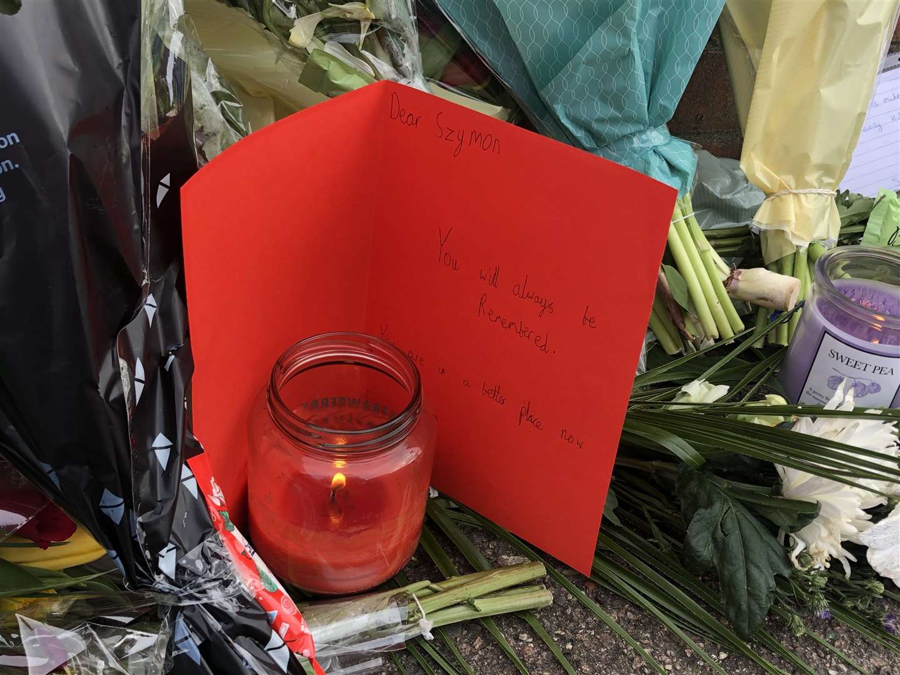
the white chrysanthemum flower located at column 828, row 519 depth estimate - 55.7 centimeters
distant one of the green flower stem located at column 704, row 277, the handwritten note located at column 434, row 292 - the green flower stem
depth to the glass jar located at column 339, row 462 - 53.3 centimeters
